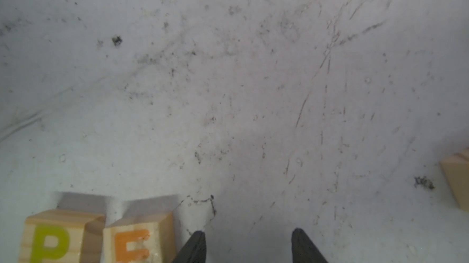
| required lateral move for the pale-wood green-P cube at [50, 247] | left |
